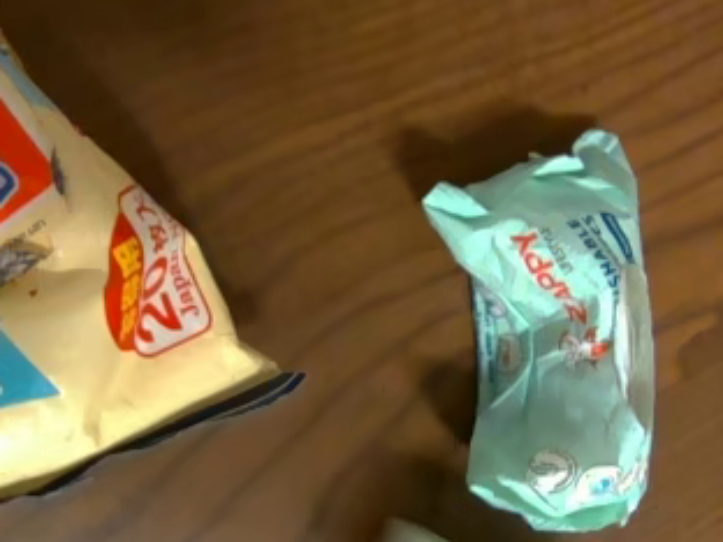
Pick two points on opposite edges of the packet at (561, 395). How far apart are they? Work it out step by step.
Actual size: about 10.7 cm
Opposite edges: (524, 162), (583, 528)
Apparent size = sqrt((583 - 524)^2 + (528 - 162)^2) = 371 px
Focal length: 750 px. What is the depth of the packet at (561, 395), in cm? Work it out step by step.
Depth = focal length * actual size / apparent size = 750 * 10.7 / 371 = 21.6 cm
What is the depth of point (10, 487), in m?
0.161
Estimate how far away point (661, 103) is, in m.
0.254
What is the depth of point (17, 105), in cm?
14.8
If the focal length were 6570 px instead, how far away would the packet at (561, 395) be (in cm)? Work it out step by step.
Depth = focal length * actual size / apparent size = 6570 * 10.7 / 371 = 189.5 cm
